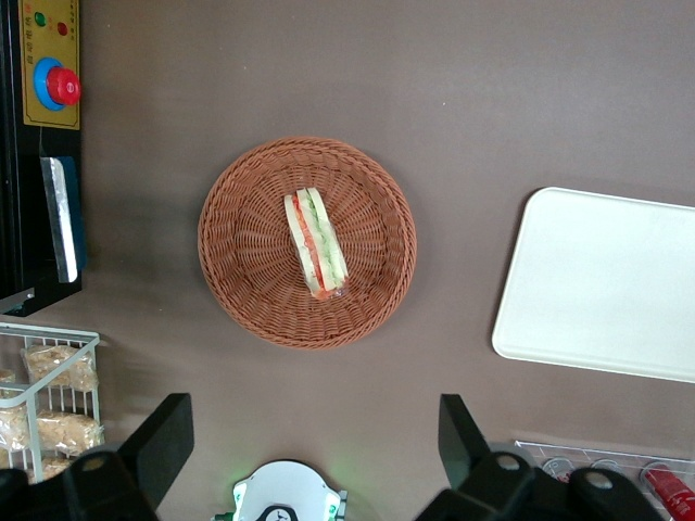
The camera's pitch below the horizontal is 74 deg.
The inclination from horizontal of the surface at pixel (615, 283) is 0 deg.
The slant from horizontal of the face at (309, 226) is 42 deg.
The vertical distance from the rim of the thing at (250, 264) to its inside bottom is 4.5 centimeters.
